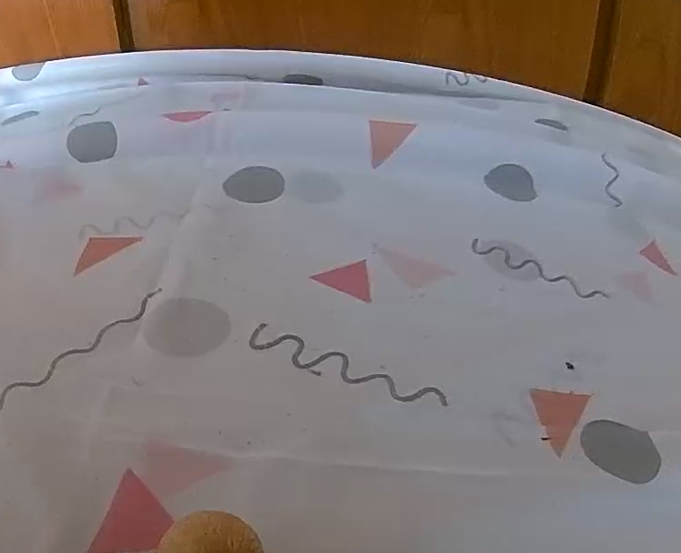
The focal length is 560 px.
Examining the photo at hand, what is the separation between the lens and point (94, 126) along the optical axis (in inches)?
11.19

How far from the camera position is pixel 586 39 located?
39.8 centimetres

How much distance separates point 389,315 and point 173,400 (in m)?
0.08

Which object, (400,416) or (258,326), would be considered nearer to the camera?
(400,416)

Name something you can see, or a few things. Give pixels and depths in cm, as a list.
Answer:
- tablecloth (400, 341): 18.9 cm

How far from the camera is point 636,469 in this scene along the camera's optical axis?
0.15 m

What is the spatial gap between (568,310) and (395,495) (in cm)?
12.3

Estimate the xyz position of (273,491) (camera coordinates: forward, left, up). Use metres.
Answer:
(0.132, 0.016, -0.054)

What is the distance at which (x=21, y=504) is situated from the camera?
11.6 centimetres

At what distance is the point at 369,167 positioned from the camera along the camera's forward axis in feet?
0.95

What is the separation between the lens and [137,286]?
0.654 feet

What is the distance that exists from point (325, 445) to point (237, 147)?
189mm

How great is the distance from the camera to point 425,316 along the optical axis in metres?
0.20

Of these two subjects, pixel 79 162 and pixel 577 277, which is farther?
pixel 79 162

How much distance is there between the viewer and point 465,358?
7.30 inches

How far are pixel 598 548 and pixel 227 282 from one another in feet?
0.51

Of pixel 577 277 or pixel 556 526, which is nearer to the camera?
pixel 556 526

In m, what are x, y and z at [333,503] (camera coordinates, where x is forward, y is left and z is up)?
(0.132, 0.001, -0.057)
